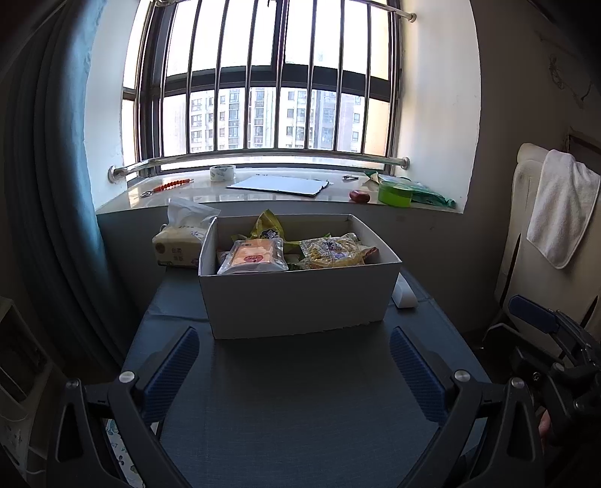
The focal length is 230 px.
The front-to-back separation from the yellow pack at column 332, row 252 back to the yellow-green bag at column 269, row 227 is 2.7 inches.
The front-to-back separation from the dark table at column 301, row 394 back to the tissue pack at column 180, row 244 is 7.6 inches.
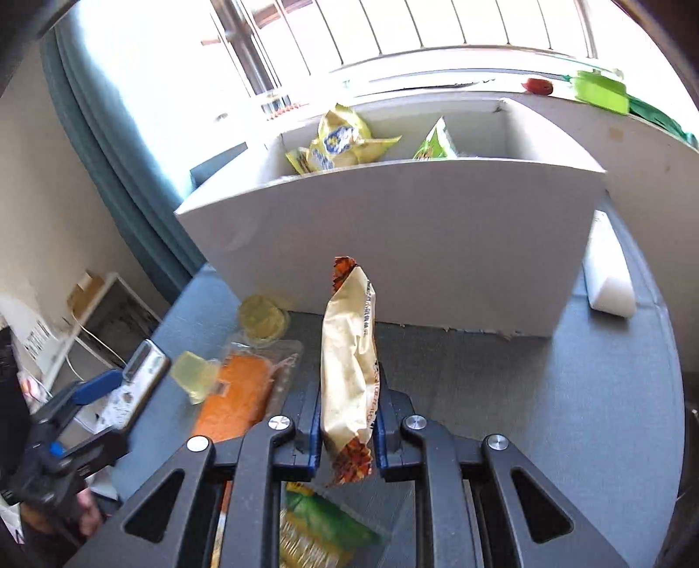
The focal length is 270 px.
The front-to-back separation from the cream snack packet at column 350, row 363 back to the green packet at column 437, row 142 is 3.7 inches.
